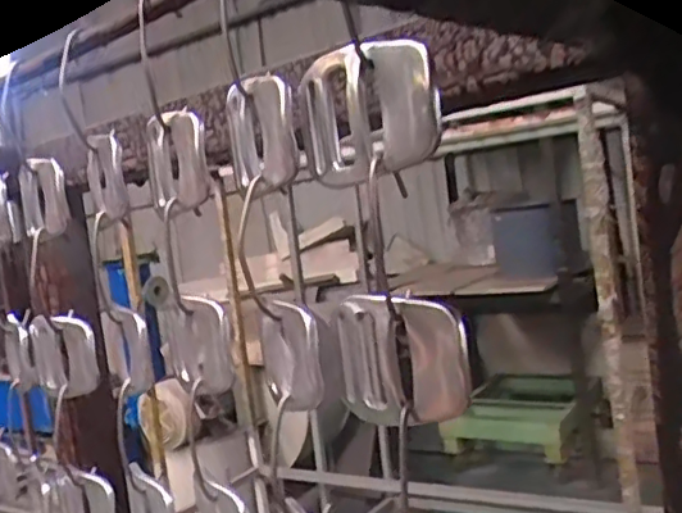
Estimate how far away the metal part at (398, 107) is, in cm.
15.4
